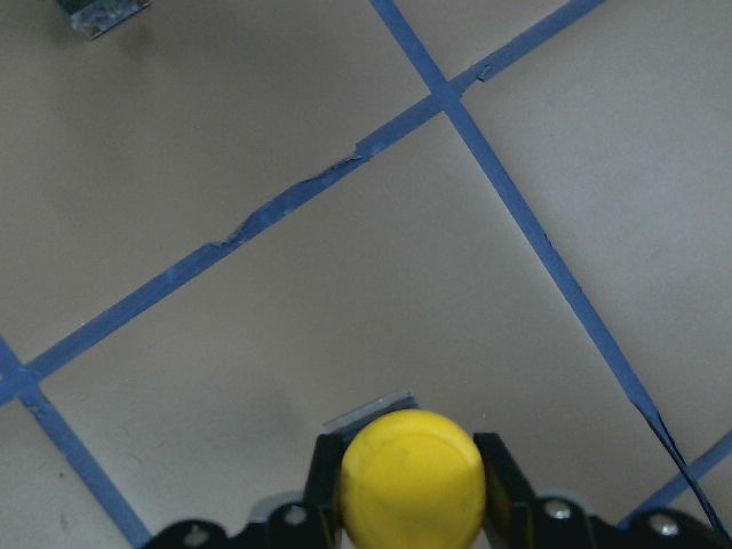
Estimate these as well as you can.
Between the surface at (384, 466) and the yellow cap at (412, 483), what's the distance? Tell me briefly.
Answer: The estimated distance from the yellow cap at (412, 483) to the surface at (384, 466) is 0.008 meters.
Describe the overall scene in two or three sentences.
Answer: A wrist camera looks down at a plain grey-brown surface marked with crossing strips of blue tape. At the bottom, a round yellow object sits between dark gripper parts with visible screws. Part of another dark object is visible near the top left corner.
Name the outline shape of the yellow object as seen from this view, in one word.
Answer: Round
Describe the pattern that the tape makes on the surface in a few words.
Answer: A grid of crossing lines
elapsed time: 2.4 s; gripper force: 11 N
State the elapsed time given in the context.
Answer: 2.4 s
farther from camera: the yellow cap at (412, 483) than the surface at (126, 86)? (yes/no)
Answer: no
